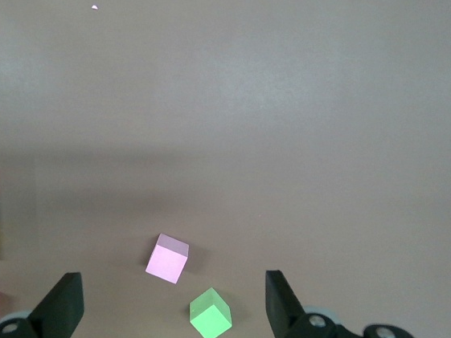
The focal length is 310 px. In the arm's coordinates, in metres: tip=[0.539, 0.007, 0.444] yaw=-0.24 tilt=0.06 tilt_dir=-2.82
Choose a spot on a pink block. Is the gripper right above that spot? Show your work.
Pink block: pixel (170, 256)
Going straight down, the gripper lands at: (199, 158)
Gap right in the image: about -0.055 m
Gap up in the image: about -0.177 m
Image right, in the arm's axes = (cos(yaw), sin(yaw)) = (cos(-0.24), sin(-0.24)) = (0.971, -0.238)
Image up, in the arm's axes = (-sin(yaw), cos(yaw)) = (0.238, 0.971)
Move = gap right * image right + gap up * image up = -0.055 * (0.971, -0.238) + (-0.177) * (0.238, 0.971) = (-0.096, -0.159) m
Goal = tip + move = (0.539, 0.007) + (-0.096, -0.159) = (0.443, -0.152) m
Distance to move = sqrt((-0.096)^2 + (-0.159)^2) = 0.186 m
Lined up (within 0.02 m)? 0.186 >= 0.02, so no
